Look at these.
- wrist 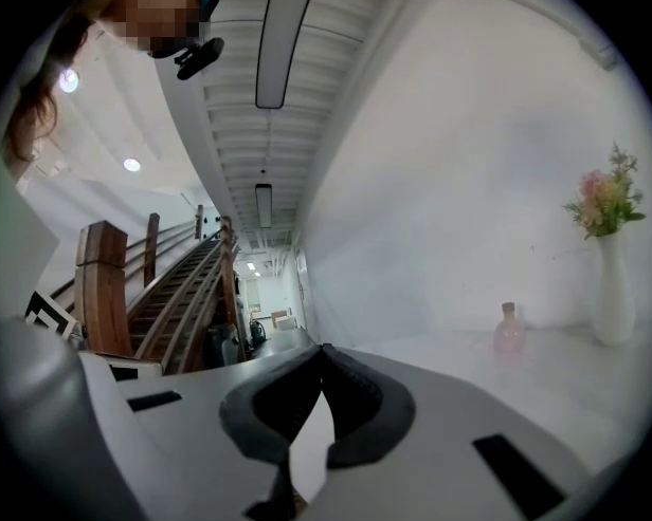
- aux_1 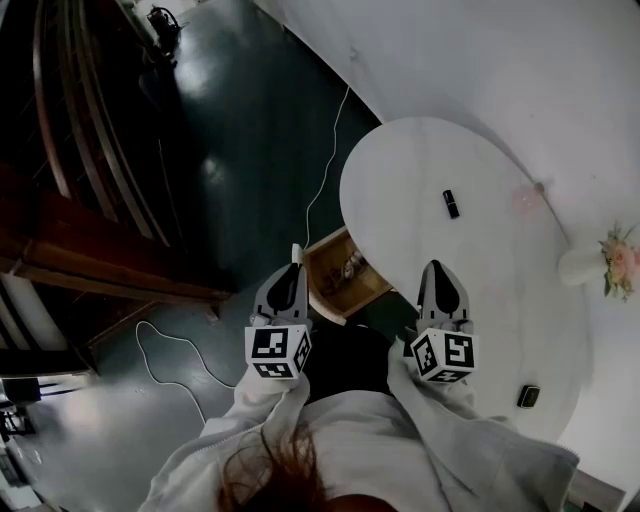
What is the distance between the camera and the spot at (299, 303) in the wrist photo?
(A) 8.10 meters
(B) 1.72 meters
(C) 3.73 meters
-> C
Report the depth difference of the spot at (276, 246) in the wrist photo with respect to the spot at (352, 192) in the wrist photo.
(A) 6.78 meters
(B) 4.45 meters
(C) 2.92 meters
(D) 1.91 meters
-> C
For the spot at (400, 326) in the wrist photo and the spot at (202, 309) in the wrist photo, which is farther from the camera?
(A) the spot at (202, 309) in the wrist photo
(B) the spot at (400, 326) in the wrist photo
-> A
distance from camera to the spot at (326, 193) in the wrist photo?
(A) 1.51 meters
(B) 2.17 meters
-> A
